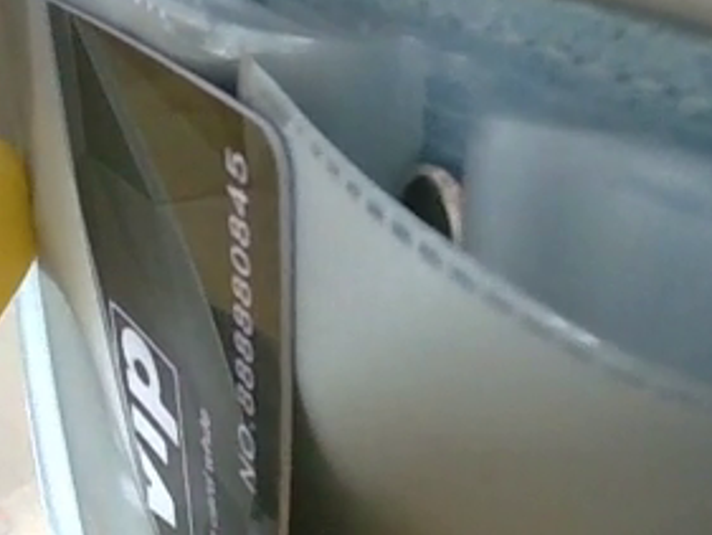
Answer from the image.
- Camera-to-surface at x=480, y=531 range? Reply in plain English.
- The surface at x=480, y=531 sits 6.7 cm from the camera.
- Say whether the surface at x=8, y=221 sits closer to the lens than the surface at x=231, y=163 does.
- no
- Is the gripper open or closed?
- It's not possible to tell, because not enough of the gripper is clearly in view.
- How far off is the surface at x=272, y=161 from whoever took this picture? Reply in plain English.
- Along the camera's viewing axis, the surface at x=272, y=161 is 6.6 cm out.
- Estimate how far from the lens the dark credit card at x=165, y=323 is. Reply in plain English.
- From the lens, the dark credit card at x=165, y=323 is about 8.7 cm away.
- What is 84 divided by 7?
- 12
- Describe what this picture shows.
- A dark VIP card with a number printed on it stands upright in a pale, translucent holder with a stitched-looking edge, and a bit of something yellow shows at the left.
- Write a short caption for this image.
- VIP card in a pale holder
